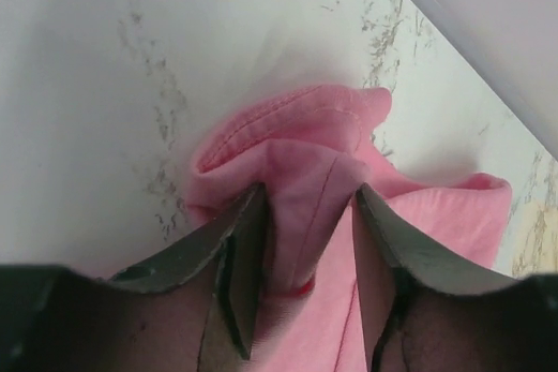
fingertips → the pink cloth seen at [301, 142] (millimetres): 20
